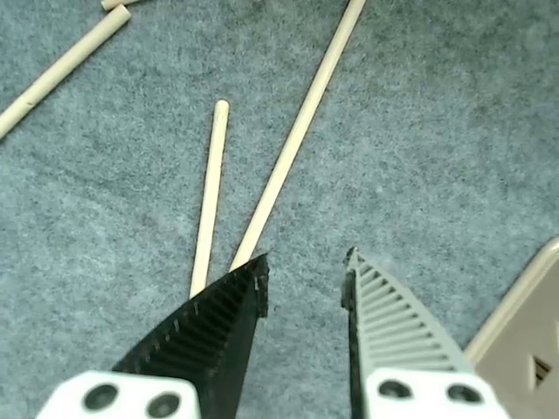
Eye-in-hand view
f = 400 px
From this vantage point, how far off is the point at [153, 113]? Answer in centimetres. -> 15cm
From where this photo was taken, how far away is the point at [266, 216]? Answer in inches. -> 6in
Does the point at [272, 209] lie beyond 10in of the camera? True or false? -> false
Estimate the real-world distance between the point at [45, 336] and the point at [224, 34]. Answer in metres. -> 0.14m
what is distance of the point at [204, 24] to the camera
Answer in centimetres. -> 15cm
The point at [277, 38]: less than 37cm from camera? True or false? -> true
